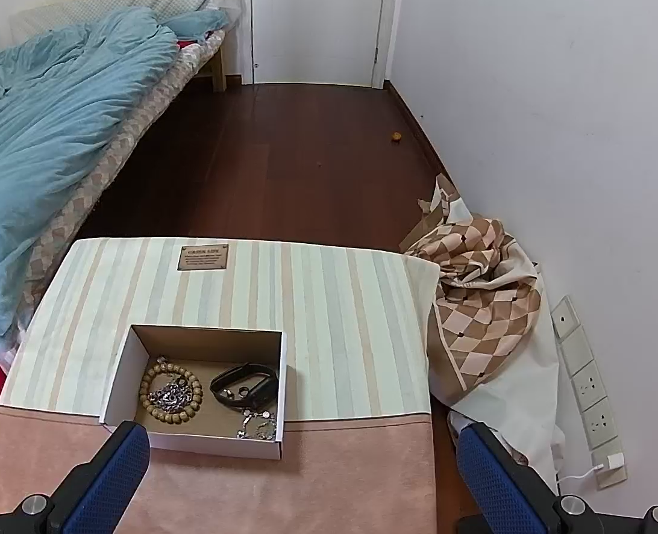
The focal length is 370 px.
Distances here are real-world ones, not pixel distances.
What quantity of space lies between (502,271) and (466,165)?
605 mm

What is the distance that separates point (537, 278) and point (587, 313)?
14.5 centimetres

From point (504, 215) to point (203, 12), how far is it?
1772 millimetres

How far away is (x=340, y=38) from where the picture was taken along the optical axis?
2.07m

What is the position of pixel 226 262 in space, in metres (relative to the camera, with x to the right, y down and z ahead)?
(-0.150, -0.009, 0.535)

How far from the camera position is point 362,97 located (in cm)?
222.2

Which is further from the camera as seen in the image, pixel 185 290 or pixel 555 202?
pixel 555 202

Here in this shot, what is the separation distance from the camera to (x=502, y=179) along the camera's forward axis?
1.06 m

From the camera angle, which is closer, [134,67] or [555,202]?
[555,202]

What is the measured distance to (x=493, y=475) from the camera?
0.08 metres

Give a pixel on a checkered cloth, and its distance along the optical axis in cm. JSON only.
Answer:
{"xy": [483, 295], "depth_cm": 84.6}

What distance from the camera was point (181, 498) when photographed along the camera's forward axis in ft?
1.00

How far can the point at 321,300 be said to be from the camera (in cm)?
50.2

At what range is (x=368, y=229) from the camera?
1.32 metres

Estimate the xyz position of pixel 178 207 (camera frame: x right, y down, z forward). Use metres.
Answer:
(-0.564, -0.240, 1.323)

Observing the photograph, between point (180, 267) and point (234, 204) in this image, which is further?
point (234, 204)

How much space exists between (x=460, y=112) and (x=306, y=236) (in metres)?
0.79

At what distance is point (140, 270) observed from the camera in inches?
20.09
